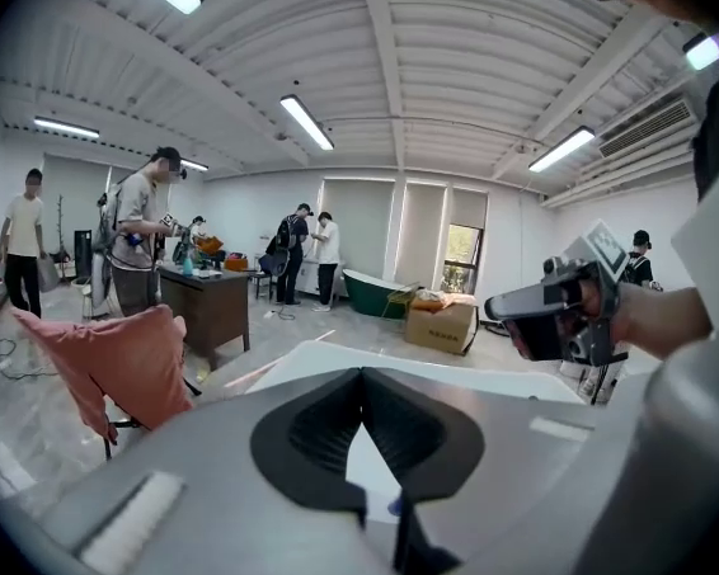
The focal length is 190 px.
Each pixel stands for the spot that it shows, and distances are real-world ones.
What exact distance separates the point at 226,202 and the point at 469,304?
5955 mm

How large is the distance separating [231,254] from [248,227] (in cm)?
82.8

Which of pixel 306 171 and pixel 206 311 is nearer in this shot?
pixel 206 311

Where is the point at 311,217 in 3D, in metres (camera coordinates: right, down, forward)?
(-1.046, -1.522, 3.933)

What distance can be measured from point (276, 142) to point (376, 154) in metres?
1.858

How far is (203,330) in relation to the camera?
4.014 ft

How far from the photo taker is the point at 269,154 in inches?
132.61

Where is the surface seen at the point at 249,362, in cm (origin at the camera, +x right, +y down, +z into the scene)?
(-98.6, 68.5, 153.5)

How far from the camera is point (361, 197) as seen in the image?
12.402 feet

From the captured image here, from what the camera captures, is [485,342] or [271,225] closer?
[485,342]

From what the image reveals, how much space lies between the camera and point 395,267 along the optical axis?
387.6 cm

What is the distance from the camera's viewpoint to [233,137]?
2.562 m

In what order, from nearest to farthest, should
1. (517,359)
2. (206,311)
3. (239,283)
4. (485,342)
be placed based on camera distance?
(206,311) < (239,283) < (517,359) < (485,342)

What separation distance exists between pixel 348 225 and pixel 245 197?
284.0 cm

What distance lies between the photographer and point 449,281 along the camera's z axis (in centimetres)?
379.4

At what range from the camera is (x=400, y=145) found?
2.467 metres

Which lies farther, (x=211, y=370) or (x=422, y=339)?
(x=422, y=339)

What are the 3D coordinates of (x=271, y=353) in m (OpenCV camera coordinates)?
(-0.867, 0.658, 1.746)

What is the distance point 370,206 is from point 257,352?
132.04 inches

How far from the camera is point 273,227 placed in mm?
4095

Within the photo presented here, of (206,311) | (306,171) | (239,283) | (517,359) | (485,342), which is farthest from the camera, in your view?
(306,171)

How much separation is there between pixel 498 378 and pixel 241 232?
543.2cm

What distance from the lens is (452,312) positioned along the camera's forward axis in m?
2.140
